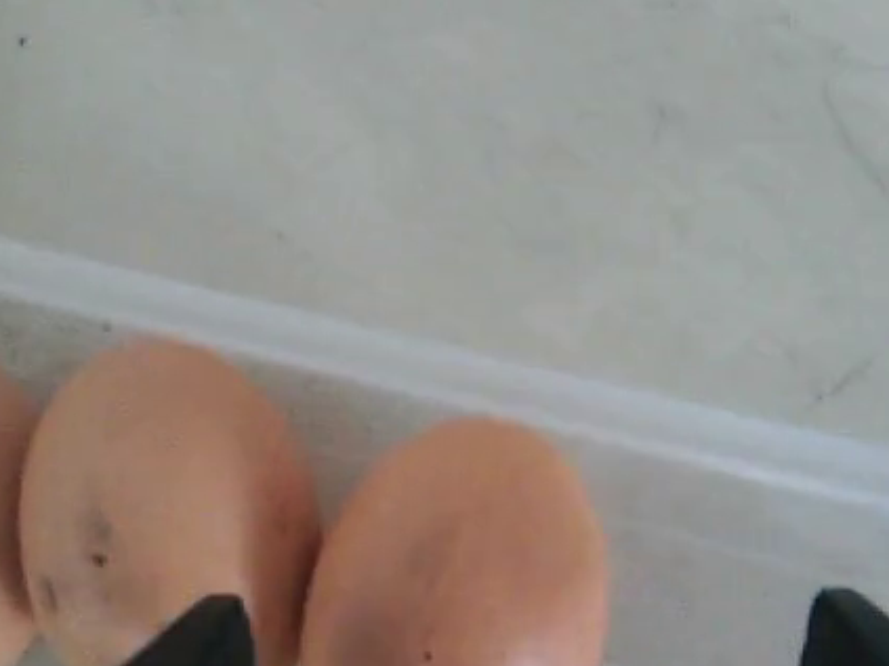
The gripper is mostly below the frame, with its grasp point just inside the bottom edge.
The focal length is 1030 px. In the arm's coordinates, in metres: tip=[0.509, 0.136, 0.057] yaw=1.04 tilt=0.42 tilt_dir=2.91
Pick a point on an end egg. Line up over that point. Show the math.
End egg: at (457, 625)
Where the gripper would land: (534, 651)
Offset right in the picture ≈ -0.010 m
Offset up in the picture ≈ 0.002 m
Picture right, in the arm's axes = (cos(yaw), sin(yaw)) = (cos(1.04), sin(1.04)) = (0.506, 0.862)
Picture up, in the arm's axes = (-sin(yaw), cos(yaw)) = (-0.862, 0.506)
Move = offset right × picture right + offset up × picture up = -0.010 × (0.506, 0.862) + 0.002 × (-0.862, 0.506) = (-0.007, -0.008) m
New position = tip + move = (0.509, 0.136) + (-0.007, -0.008) = (0.502, 0.128) m
Distance to move = √((-0.007)² + (-0.008)²) = 0.011 m
Already lined up (within 0.02 m)? 0.011 < 0.02, so yes
